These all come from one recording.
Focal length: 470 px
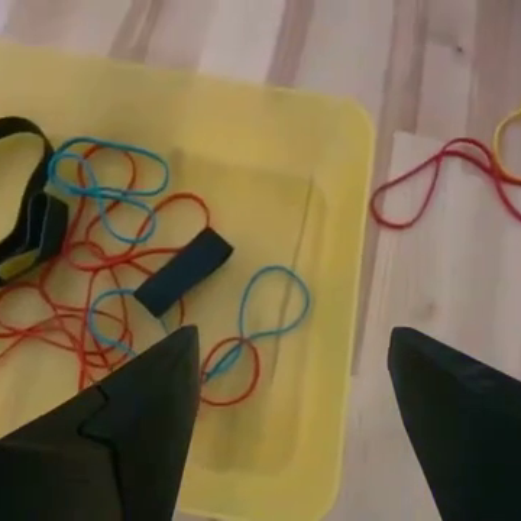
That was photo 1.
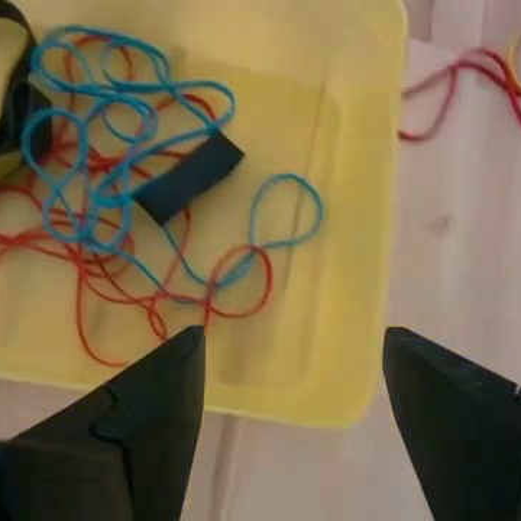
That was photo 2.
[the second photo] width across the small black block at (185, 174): 0.7 in
